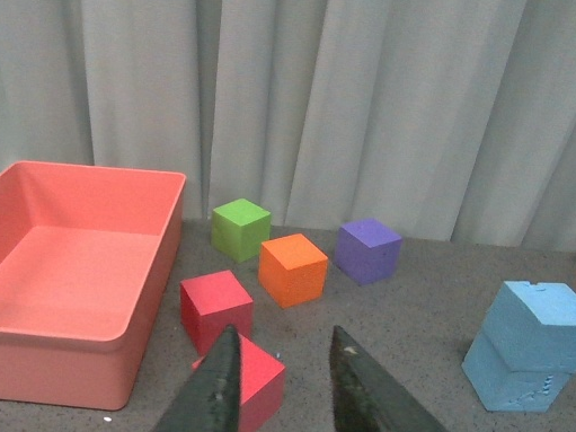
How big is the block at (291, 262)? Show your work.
Physical size ≈ 8.3 cm
Opposite edges: (285, 237), (301, 302)
Size in pixels = sqrt((301 - 285)^2 + (302 - 237)^2) = 67 px
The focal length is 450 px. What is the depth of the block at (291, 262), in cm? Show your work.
Distance from the camera = focal length * physical size / size in pixels = 450 * 8.3 / 67 = 55.7 cm
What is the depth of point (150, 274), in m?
0.447
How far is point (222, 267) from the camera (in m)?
0.625
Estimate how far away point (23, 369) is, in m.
0.383
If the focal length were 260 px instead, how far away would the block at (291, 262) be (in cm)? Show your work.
Distance from the camera = focal length * physical size / size in pixels = 260 * 8.3 / 67 = 32.2 cm
